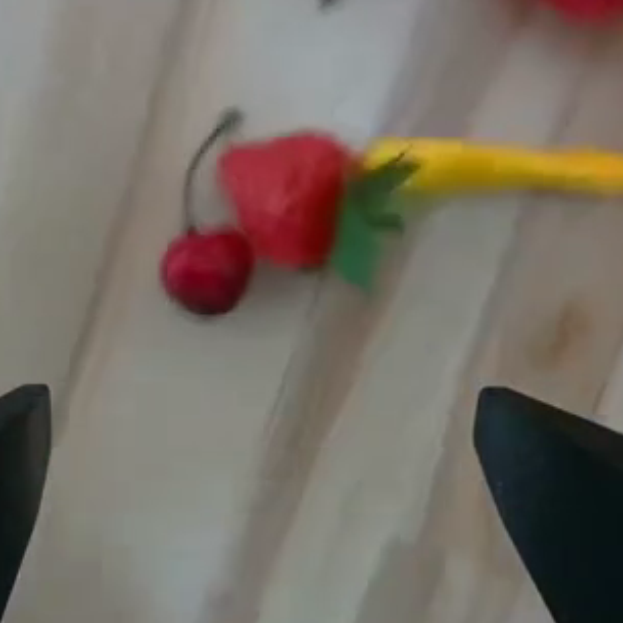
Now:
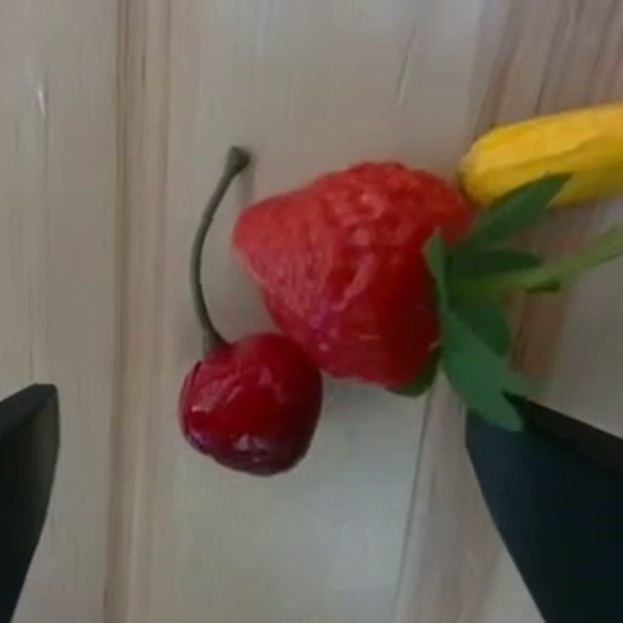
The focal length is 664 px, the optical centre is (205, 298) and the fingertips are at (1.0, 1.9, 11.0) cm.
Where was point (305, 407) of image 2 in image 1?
[239, 278]
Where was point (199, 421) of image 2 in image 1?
[170, 273]
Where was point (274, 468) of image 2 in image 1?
[211, 314]
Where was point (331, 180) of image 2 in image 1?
[287, 141]
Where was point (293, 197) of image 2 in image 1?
[262, 147]
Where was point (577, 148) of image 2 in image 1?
[426, 156]
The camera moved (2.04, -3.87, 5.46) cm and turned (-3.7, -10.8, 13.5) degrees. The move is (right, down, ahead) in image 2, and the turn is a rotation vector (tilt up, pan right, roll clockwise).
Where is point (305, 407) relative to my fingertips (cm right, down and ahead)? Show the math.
Same point in image 1: (239, 278)
Lens distortion: small
Without the rotation = (239, 278) rotated by (3.7, 10.8, -13.5) degrees = (356, 211)
Disparity in y = 211 - 407 = -196 px
Pixels from centre = 211 - 298 = -87 px
Depth = (focal length × move down - pixels from centre × move ahead) / disparity = (664 × (-3.87) - (-87) × 5.46) / (-196) = (-2569.68 - (-475.02)) / (-196) = -2094.66 / (-196) = 10.7 cm
Right of the camera = (x - centre x) × depth / focal length = (305 - 205) × 10.7 / 664 = 1.6 cm
Down from the camera = (y - centre y) × depth / focal length = (407 - 298) × 10.7 / 664 = 1.8 cm
From the fingertips = (right, down, depth) - fingertips = (1.6, 1.8, 10.7) - (1.0, 1.9, 11.0) = (0.6, -0.1, -0.3) cm
Would closing now pinch that exact spot? yes
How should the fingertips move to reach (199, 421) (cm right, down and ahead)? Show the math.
Same point in image 1: (170, 273)
Lens distortion: small
Without the rotation = (170, 273) rotated by (3.7, 10.8, -13.5) degrees = (285, 224)
Disparity in y = 224 - 421 = -197 px
Pixels from centre = 224 - 298 = -74 px
Depth = (focal length × move down - pixels from centre × move ahead) / disparity = (664 × (-3.87) - (-74) × 5.46) / (-197) = (-2569.68 - (-404.04)) / (-197) = -2165.64 / (-197) = 11.0 cm
Right of the camera = (x - centre x) × depth / focal length = (199 - 205) × 11.0 / 664 = -0.1 cm
Down from the camera = (y - centre y) × depth / focal length = (421 - 298) × 11.0 / 664 = 2.0 cm
From the fingertips = (right, down, depth) - fingertips = (-0.1, 2.0, 11.0) - (1.0, 1.9, 11.0) = (-1.1, 0.1, 0.0) cm
Would closing now pinch that exact spot? yes
